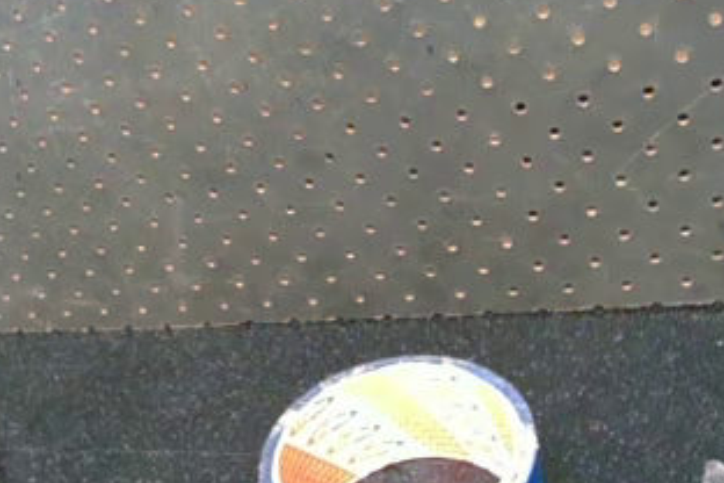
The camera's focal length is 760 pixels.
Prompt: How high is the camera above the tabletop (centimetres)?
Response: 23.1 cm

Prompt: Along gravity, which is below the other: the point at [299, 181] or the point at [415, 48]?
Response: The point at [299, 181]

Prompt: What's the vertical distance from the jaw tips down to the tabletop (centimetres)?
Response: 15.7 cm

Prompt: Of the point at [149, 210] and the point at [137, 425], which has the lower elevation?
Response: The point at [137, 425]

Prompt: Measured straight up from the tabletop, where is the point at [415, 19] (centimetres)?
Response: 14.7 cm

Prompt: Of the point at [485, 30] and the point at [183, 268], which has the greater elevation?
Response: The point at [485, 30]

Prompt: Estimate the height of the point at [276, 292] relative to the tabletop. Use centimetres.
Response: 1.9 cm

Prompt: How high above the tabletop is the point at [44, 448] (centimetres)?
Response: 0.0 cm

